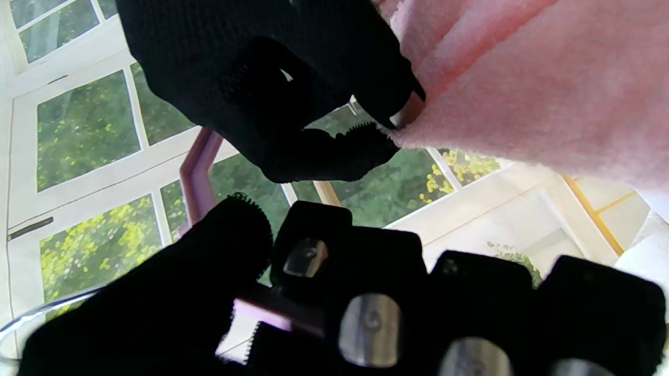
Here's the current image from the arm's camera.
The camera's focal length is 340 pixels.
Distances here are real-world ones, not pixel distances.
The Euclidean distance from the spot at column 470, row 166 to the spot at column 34, row 134 measures 0.729m.
From where the picture was taken, the spot at column 460, row 229 is about 0.465m away.
Of the two, the spot at column 294, row 257 and the spot at column 6, row 227, the one nearest the camera is the spot at column 294, row 257.
